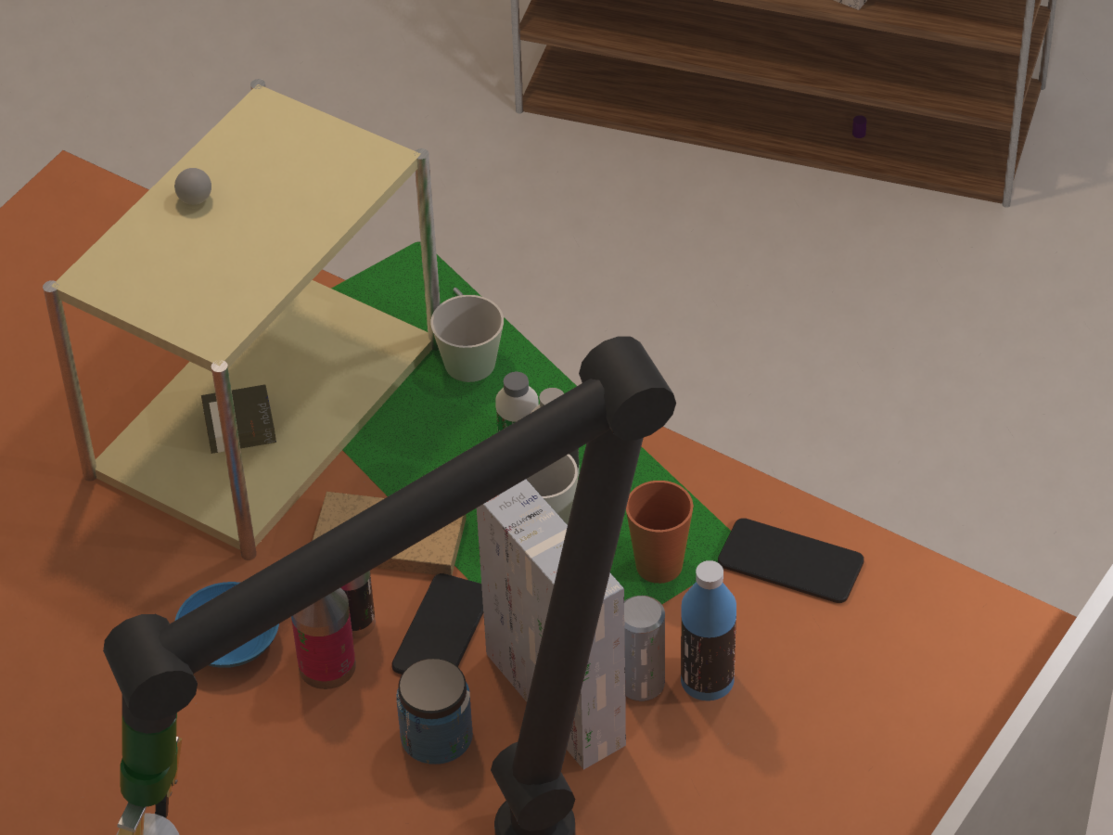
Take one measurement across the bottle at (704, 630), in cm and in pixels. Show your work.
Actual size ≈ 6.0 cm
Edge pixels: (681, 630), (735, 630)
Size in pixels = 735 − 681 = 54 px
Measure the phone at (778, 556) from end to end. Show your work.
Actual size ≈ 16.1 cm
Edge pixels: (726, 540), (855, 580)
Size in pixels = √((855 − 726)² + (580 − 540)²) = 135 px
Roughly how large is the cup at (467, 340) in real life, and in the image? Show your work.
Actual size ≈ 10.8 cm
Edge pixels: (467, 295), (467, 381)
Size in pixels = 381 − 295 = 86 px
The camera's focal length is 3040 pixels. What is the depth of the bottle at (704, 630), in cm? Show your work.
Depth = focal length × actual size / size in pixels = 3040 × 6.0 / 54 = 337.8 cm
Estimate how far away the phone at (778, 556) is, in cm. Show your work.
Depth = focal length × actual size / size in pixels = 3040 × 16.1 / 135 = 362.5 cm
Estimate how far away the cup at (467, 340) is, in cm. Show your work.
Depth = focal length × actual size / size in pixels = 3040 × 10.8 / 86 = 381.8 cm
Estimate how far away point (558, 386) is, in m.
3.776
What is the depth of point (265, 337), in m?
3.821
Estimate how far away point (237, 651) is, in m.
3.506
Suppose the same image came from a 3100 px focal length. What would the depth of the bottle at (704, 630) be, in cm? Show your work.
Depth = focal length × actual size / size in pixels = 3100 × 6.0 / 54 = 344.4 cm
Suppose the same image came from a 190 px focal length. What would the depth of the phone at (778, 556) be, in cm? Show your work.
Depth = focal length × actual size / size in pixels = 190 × 16.1 / 135 = 22.7 cm
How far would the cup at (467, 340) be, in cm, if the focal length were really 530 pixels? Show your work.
Depth = focal length × actual size / size in pixels = 530 × 10.8 / 86 = 66.6 cm
